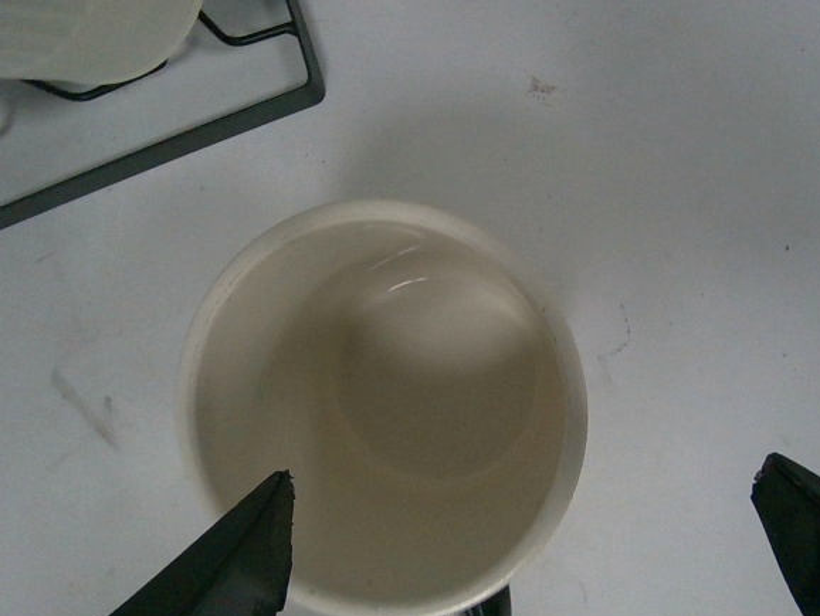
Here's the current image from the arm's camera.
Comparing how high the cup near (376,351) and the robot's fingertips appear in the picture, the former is higher.
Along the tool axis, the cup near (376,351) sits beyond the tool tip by 108 millimeters.
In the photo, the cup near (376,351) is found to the left of the gripper.
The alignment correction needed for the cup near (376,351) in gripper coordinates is 38 millimeters left and 38 millimeters down.
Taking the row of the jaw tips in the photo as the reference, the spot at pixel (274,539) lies below it.
